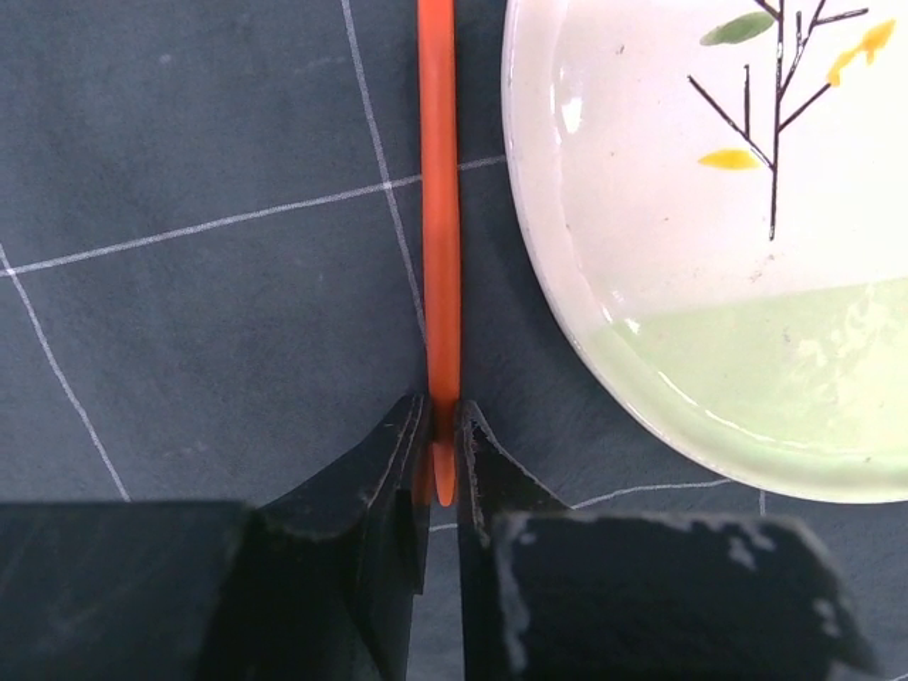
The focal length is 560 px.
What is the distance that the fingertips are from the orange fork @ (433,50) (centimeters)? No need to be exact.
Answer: 9 centimetres
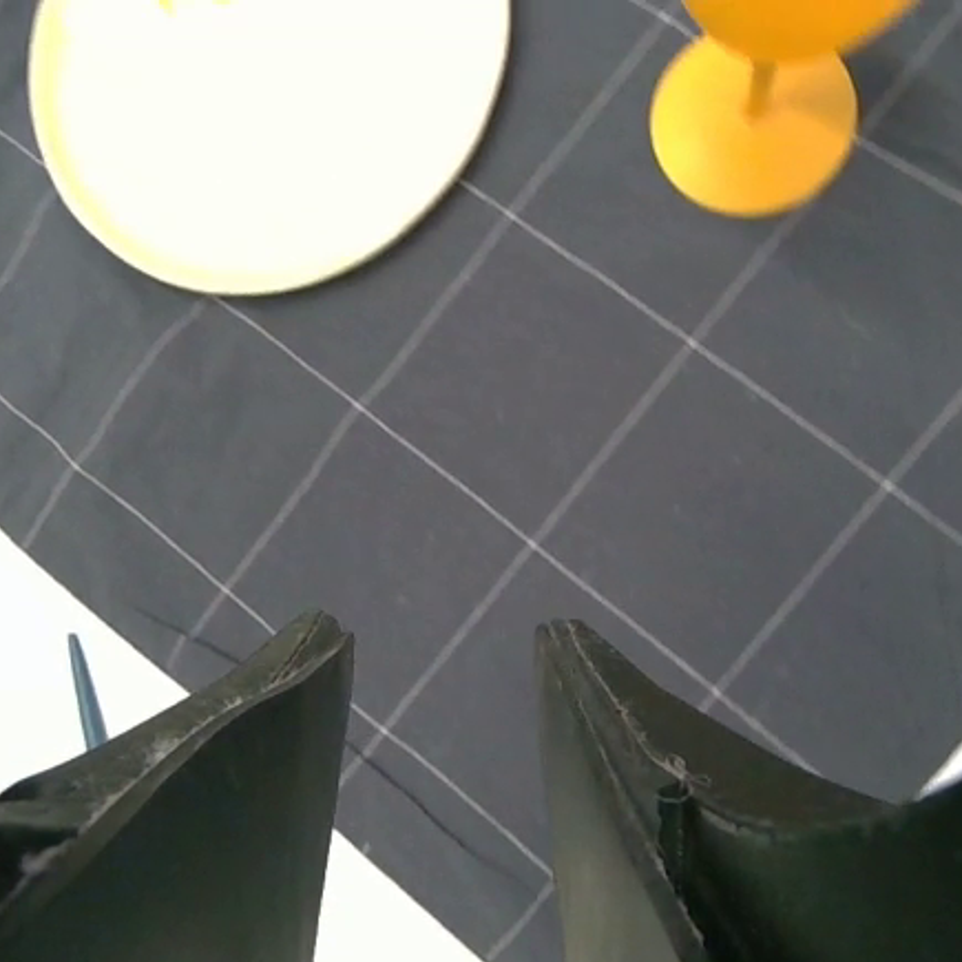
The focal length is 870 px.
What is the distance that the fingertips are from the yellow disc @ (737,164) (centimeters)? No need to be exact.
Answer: 26 centimetres
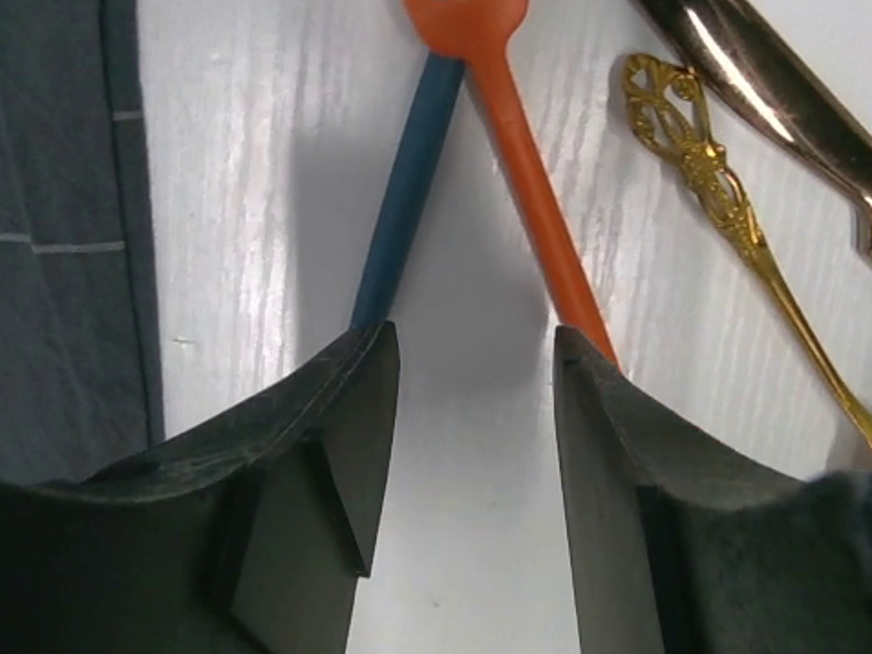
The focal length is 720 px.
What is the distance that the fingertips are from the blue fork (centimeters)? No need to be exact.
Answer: 3 centimetres
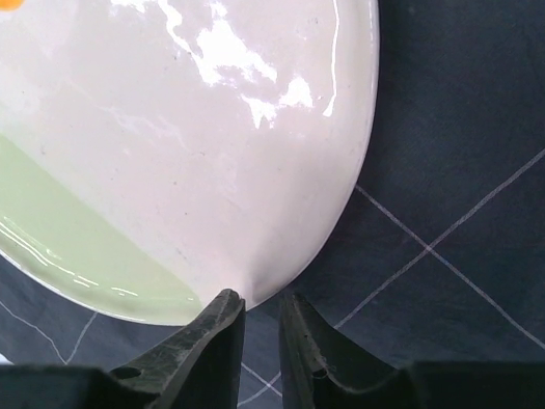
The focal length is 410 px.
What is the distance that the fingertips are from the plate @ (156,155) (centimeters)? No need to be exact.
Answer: 6 centimetres
